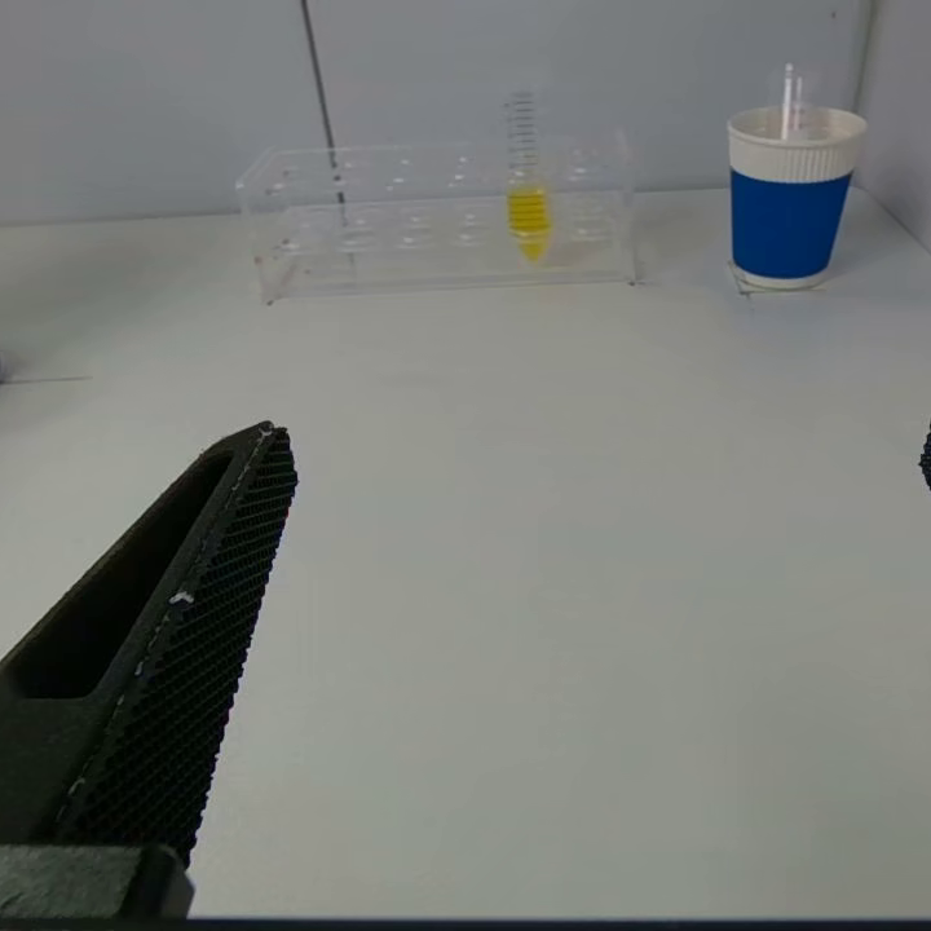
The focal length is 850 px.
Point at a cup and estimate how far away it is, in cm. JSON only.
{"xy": [793, 172], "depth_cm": 46.0}
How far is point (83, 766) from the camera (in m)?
0.072
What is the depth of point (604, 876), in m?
0.226
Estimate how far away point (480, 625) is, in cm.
30.2
